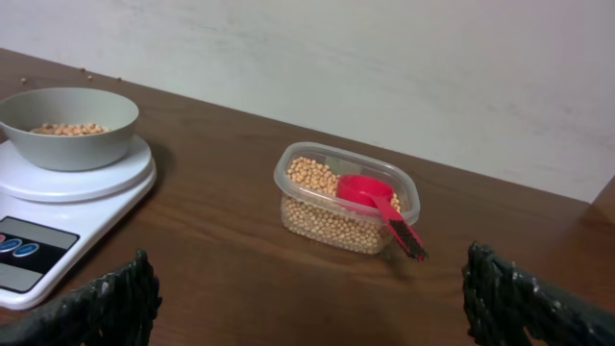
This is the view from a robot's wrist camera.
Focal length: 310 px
[request] Given 300 mm, is the spot at 594,138 nearer the camera than that? Answer yes or no.
[reply] no
[request] How long would a straight line from the spot at 33,191 to the spot at 594,138 be? Give it in millimetres. Tell me briefly.
[reply] Roughly 820 mm in a straight line.
[request] Of the two, the spot at 140,101 and the spot at 33,191, which is closest to the camera? Answer in a sentence.
[reply] The nearer one is the spot at 33,191.
